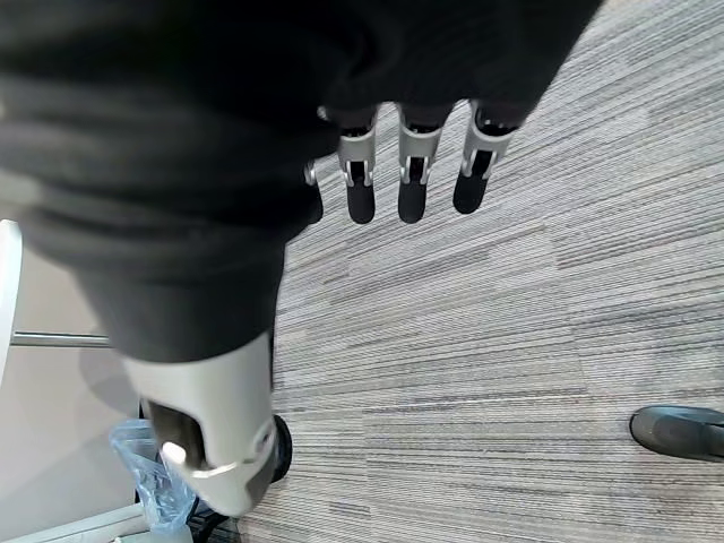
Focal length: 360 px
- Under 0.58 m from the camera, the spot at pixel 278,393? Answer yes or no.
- No.
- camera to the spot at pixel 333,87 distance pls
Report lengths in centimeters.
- Approximately 5.7 cm.
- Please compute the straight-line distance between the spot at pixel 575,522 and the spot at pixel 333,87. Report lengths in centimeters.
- Approximately 68.1 cm.
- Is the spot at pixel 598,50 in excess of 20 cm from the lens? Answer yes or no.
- Yes.
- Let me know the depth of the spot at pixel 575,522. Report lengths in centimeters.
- Approximately 51.8 cm.
